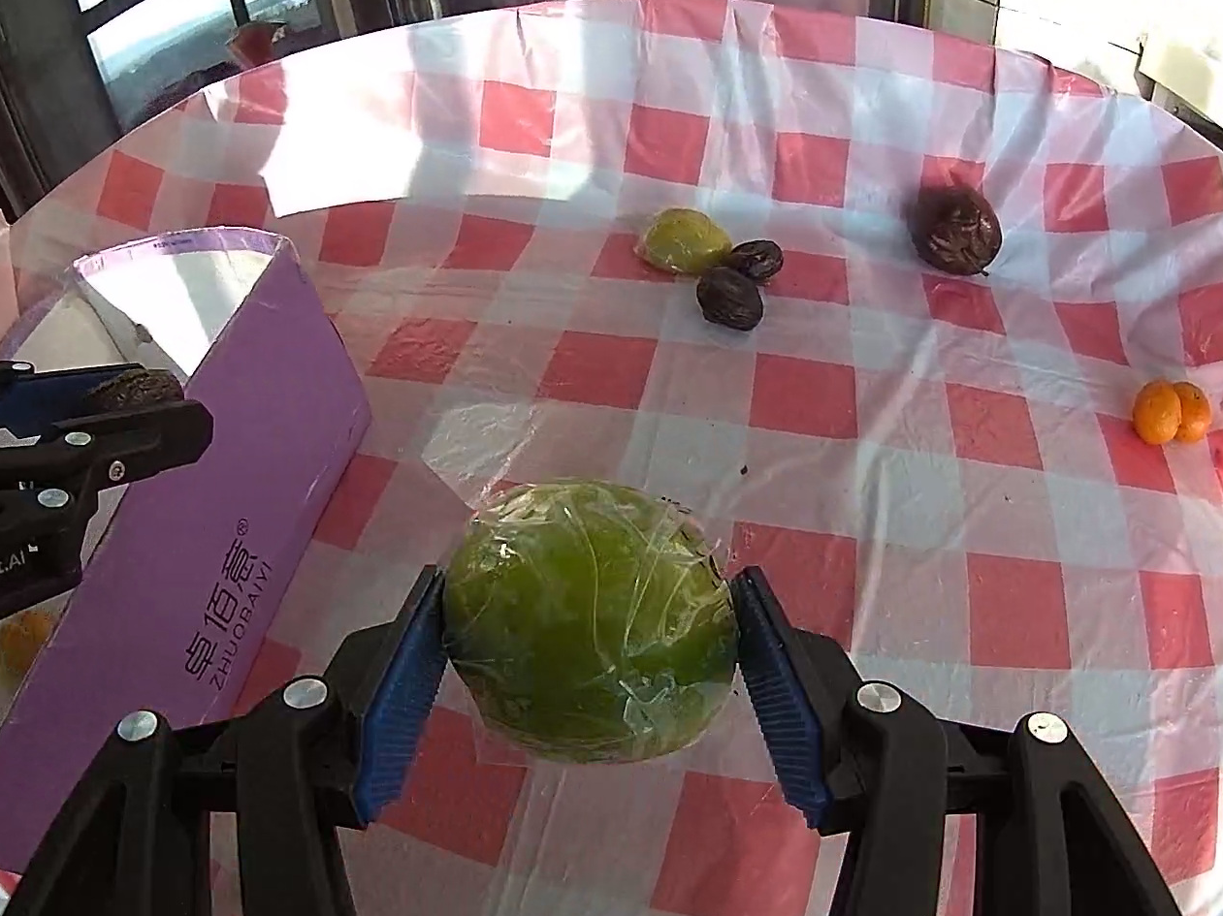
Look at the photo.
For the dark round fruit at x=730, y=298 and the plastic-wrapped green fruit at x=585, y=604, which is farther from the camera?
dark round fruit
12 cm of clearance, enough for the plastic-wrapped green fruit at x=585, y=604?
yes
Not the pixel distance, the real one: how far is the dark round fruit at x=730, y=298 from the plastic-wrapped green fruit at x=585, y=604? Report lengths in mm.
264
